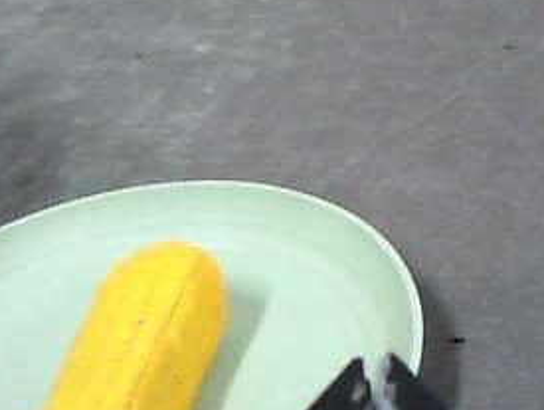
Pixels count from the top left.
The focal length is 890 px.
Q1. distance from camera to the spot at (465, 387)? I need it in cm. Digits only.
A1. 28.9

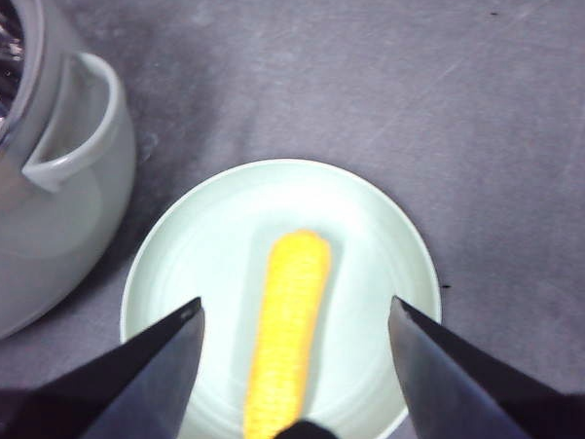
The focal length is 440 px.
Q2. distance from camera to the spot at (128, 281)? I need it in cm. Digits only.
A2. 28.9

